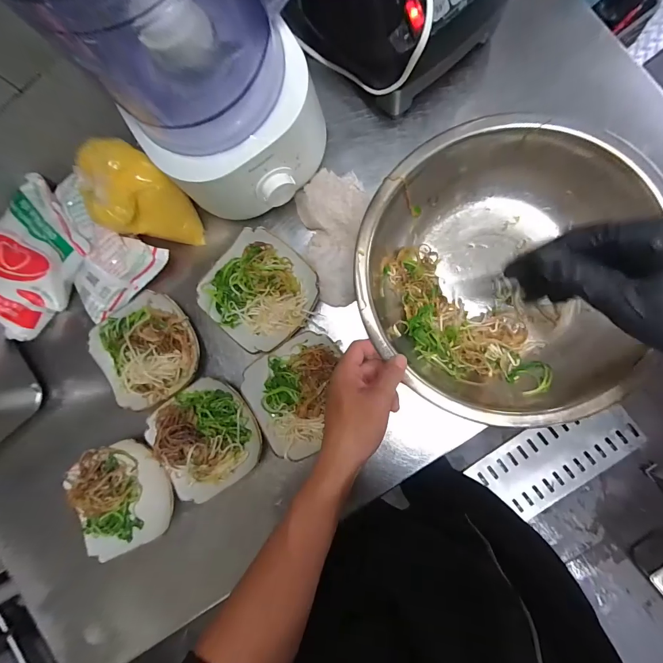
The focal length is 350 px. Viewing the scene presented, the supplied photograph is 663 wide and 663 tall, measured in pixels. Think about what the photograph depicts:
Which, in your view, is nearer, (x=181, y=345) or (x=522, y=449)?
(x=181, y=345)

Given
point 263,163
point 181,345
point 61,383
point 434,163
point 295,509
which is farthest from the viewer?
point 61,383

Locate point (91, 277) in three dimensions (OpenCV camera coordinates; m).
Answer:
(-0.310, -0.070, 0.457)

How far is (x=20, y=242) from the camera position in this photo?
46.3cm

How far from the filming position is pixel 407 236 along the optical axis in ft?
1.454

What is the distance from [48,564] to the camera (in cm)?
52.4

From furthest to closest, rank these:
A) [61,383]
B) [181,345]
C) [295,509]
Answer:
[61,383] → [181,345] → [295,509]

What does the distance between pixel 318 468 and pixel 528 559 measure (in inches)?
12.42

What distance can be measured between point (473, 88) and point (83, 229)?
544 millimetres

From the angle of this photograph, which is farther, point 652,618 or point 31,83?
point 652,618

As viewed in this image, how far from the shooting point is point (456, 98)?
456 mm

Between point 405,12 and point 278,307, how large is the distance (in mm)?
329

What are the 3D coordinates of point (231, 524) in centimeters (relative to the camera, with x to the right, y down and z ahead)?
(-13.6, 26.1, 47.9)

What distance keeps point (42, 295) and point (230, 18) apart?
43.1 centimetres

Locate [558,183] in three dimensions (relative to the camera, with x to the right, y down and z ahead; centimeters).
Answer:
(26.1, -16.9, 40.6)

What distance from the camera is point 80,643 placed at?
50.8 cm

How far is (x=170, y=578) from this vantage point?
0.512 m

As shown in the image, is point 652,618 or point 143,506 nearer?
point 143,506

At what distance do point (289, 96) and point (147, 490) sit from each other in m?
0.515

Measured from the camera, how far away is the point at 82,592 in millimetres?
513

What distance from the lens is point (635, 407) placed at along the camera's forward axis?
112.3cm

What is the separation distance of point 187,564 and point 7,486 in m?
0.309

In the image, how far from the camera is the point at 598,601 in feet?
3.812
